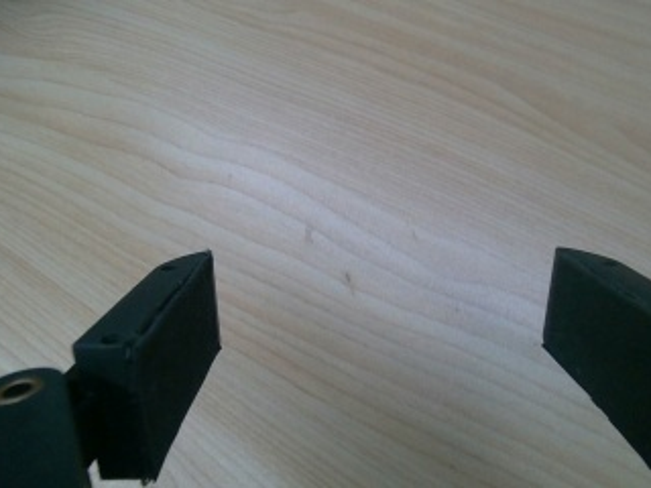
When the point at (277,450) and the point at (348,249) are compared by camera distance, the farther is the point at (348,249).
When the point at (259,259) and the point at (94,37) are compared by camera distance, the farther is the point at (94,37).
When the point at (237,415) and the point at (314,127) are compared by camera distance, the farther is the point at (314,127).
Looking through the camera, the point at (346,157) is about 21.5 cm away.
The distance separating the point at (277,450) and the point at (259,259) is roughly 7.6 cm.
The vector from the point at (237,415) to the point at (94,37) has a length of 23.5 cm.
